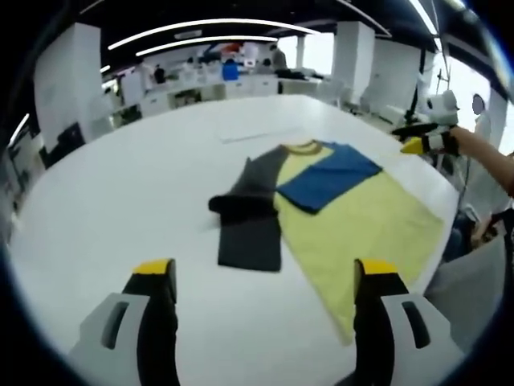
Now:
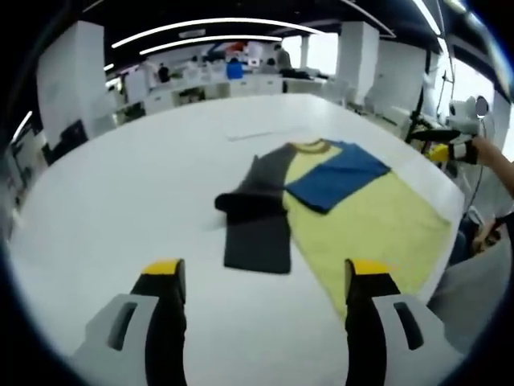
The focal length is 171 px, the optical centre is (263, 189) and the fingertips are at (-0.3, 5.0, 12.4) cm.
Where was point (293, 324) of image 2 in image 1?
[284, 320]
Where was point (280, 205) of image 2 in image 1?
[271, 206]
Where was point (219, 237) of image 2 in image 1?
[213, 237]
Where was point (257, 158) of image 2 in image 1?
[250, 161]
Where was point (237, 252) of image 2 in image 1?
[231, 252]
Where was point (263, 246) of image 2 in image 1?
[255, 245]
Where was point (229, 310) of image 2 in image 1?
[222, 307]
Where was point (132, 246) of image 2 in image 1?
[129, 248]
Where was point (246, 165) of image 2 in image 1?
[239, 167]
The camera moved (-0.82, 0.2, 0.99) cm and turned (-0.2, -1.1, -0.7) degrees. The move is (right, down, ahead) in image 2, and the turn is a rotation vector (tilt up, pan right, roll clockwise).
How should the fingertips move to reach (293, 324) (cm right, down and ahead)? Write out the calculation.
In image 1: (284, 320)
Lens distortion: too large to triangulate
Depth ~ 14.2 cm
Right of the camera ~ 3.3 cm
Down from the camera ~ 14.8 cm
Offset = (right, down, depth) - fingertips = (3.3, 14.8, 14.2) - (-0.3, 5.0, 12.4) = (3.6, 9.8, 1.8) cm
Between the fingers? no
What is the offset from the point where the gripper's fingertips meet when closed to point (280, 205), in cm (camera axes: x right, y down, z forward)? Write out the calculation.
In image 1: (271, 206)
Lens distortion: small
Without the rotation = (271, 206) rotated by (0.2, 1.1, 0.7) degrees = (274, 206)
Shift in x = 274 - 280 = -6 px, too small to triangulate
Depth ~ 26.4 cm
Right of the camera = (x - centre x) * depth / focal length = (280 - 263) * 26.4 / 171 = 2.6 cm
Down from the camera = (y - centre y) * depth / focal length = (205 - 189) * 26.4 / 171 = 2.5 cm
Offset = (right, down, depth) - fingertips = (2.6, 2.5, 26.4) - (-0.3, 5.0, 12.4) = (2.9, -2.5, 14.0) cm
Between the fingers? no
